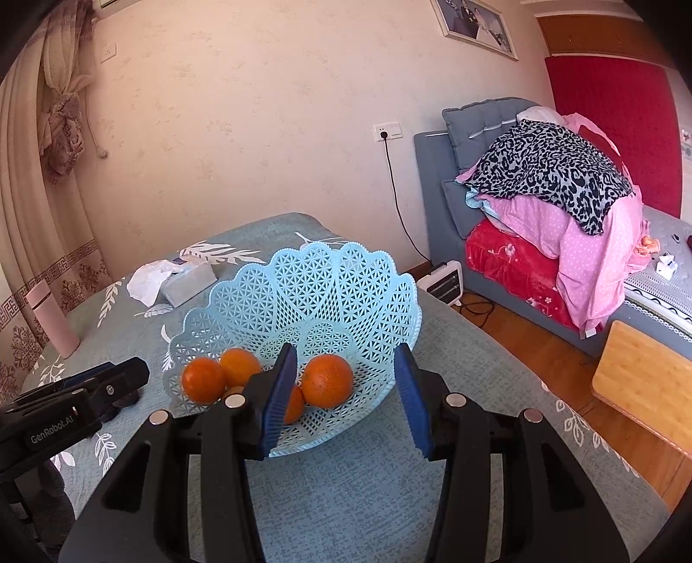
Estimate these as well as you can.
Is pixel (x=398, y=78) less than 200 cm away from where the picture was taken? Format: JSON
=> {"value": true}
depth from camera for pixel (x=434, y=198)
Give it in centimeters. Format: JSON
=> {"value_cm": 138.3}
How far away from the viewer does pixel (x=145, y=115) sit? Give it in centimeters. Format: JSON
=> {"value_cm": 72.5}
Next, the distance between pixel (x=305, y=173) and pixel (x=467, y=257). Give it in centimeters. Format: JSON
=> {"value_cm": 92.2}
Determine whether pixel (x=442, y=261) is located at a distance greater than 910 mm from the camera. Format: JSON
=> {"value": true}
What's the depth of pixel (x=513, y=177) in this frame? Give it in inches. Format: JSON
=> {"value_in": 39.4}
